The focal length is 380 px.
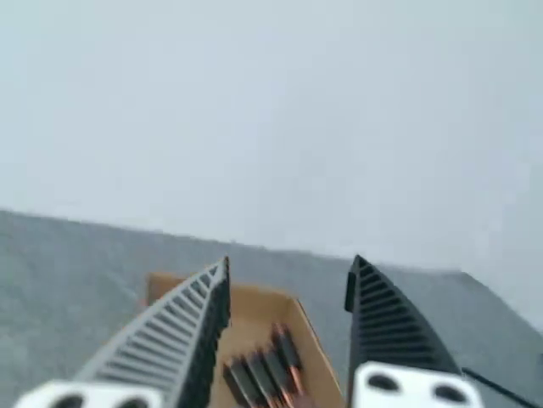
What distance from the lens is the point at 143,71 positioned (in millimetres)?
387

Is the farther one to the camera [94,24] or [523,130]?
[523,130]

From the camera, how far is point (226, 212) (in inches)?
20.30

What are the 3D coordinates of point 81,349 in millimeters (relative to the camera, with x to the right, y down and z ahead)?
(-145, 108, 293)

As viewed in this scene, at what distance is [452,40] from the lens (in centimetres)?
46.8

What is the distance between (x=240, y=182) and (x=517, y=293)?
0.526 metres

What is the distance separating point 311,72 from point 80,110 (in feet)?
0.829

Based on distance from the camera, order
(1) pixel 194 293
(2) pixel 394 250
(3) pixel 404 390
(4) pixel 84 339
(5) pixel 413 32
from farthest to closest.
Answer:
(2) pixel 394 250 → (5) pixel 413 32 → (4) pixel 84 339 → (1) pixel 194 293 → (3) pixel 404 390

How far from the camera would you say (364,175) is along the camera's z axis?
1.808 ft

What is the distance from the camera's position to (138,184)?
0.457 metres

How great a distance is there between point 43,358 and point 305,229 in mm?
376

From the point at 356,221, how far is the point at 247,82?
0.284 m

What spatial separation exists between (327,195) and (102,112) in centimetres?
31.0

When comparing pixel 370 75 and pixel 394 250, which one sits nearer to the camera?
pixel 370 75

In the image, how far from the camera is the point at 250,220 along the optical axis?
1.757ft

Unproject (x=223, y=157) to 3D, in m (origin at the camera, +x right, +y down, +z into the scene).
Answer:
(-0.058, -0.062, 0.470)

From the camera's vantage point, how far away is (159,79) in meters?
0.396

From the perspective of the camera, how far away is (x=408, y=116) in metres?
0.516

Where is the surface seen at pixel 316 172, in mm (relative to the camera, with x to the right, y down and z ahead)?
(63, -49, 522)

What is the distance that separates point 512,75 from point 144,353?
61.0 centimetres

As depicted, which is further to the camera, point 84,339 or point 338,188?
point 338,188

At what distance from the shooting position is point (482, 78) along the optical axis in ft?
1.686

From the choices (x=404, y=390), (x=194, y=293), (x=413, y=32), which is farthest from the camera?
(x=413, y=32)
